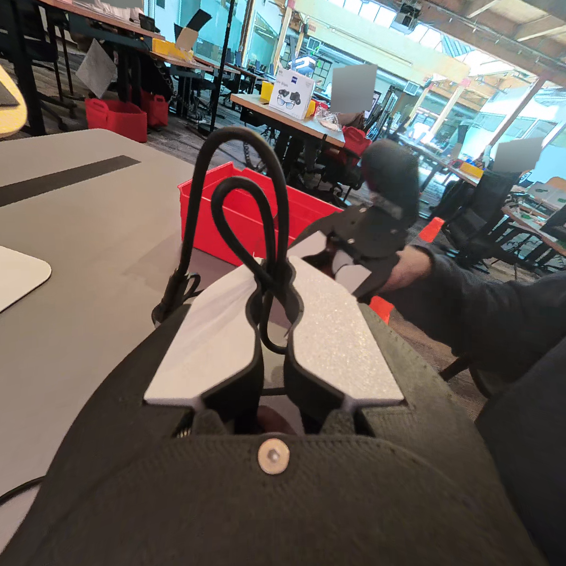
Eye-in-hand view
the point at (77,38) z-depth ... 262.1 cm
depth excess of the point at (156,108) over the point at (176,398) ... 276.2 cm
the point at (226,253) distance from viewpoint ... 43.4 cm
spatial distance the point at (176,398) to the point at (494,443) ... 35.2 cm
